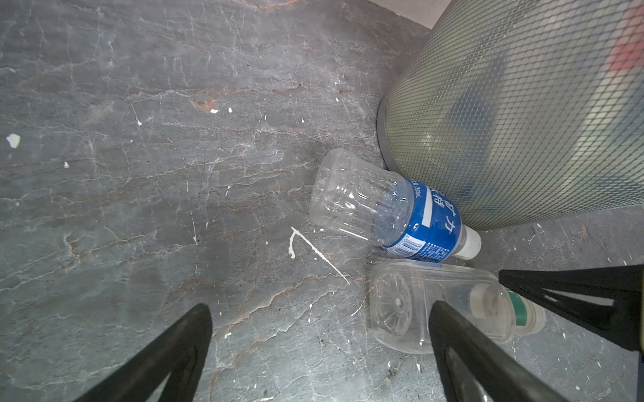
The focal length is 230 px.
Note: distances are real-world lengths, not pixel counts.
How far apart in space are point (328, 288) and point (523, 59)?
0.204m

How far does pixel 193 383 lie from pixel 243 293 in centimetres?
8.9

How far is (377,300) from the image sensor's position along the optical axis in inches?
7.49

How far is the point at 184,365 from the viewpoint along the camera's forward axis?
0.080 meters

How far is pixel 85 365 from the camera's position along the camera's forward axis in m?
0.131

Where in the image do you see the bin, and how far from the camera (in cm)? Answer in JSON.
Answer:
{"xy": [522, 114], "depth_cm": 15.4}

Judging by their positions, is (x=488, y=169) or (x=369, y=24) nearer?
(x=488, y=169)

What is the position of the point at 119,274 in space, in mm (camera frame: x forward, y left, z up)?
(150, 135, -53)

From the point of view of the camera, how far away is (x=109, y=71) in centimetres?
19.1

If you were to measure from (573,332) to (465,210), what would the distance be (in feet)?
0.753

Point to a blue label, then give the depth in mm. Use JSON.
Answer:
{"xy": [433, 223], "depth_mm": 175}

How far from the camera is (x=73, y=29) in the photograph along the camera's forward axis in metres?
0.193

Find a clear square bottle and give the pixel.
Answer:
(411, 305)

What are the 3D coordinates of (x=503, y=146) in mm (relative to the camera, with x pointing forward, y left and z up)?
(172, -139, 31)

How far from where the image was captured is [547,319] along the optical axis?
271mm

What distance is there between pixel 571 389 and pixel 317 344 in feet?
0.985

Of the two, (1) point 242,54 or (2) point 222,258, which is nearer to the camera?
(2) point 222,258

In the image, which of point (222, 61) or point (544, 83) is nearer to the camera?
point (544, 83)

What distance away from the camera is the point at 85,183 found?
0.160 metres

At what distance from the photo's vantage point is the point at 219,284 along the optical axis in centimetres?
16.7
